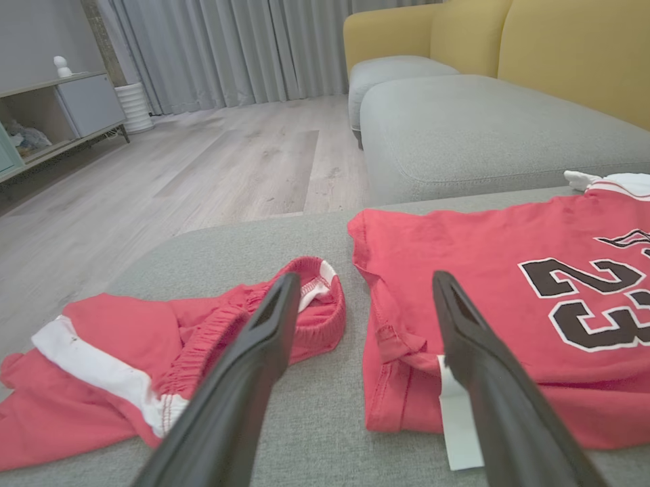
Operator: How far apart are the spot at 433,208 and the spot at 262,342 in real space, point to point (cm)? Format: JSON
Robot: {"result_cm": 34.9}
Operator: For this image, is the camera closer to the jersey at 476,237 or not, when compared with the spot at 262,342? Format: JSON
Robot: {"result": false}
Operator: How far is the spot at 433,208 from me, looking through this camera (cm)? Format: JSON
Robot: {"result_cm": 38.9}
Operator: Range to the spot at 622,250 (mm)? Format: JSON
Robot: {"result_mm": 237}
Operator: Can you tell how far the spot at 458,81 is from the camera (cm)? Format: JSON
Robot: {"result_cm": 117.2}
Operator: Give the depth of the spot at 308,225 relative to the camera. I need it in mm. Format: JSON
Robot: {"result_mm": 403}
